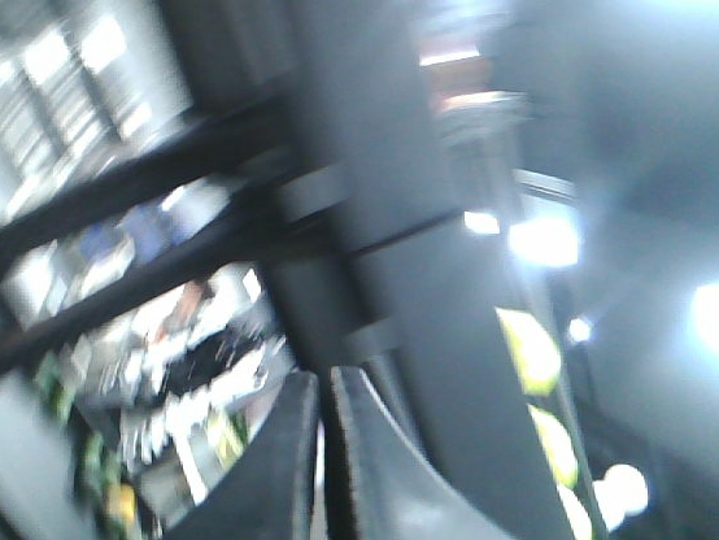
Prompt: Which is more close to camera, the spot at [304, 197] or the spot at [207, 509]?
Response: spot at [207, 509]

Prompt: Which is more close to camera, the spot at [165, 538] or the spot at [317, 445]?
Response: spot at [165, 538]

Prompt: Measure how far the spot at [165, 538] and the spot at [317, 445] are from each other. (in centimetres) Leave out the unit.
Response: 2.9

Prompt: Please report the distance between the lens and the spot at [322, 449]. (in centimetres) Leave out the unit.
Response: 9.5

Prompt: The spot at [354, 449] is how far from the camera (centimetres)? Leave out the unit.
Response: 8.5

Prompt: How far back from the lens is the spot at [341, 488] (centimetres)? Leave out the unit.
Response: 8.3

